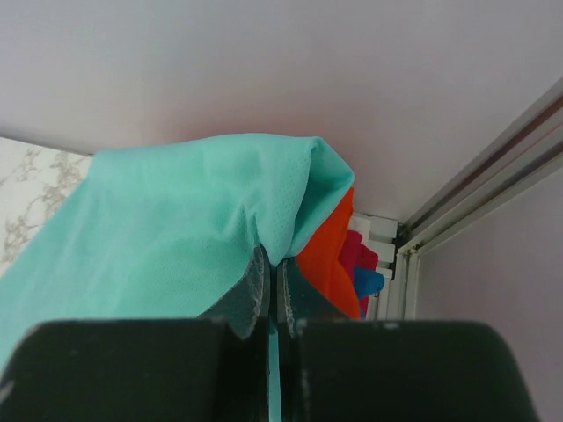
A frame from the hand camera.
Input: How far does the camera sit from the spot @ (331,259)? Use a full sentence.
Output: The image puts the spot @ (331,259) at a depth of 234 millimeters.
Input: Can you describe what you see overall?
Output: A black two-fingered gripper is at a large turquoise piece of fabric, with orange, red and blue material behind it. A marble-patterned surface shows at the left, a plain pale grey wall or panel is behind, and a metal frame runs along the right.
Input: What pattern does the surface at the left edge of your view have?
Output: White with marble-like veining
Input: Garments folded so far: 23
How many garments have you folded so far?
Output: I have folded 23 garments so far.
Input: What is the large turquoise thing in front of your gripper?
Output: A piece of fabric
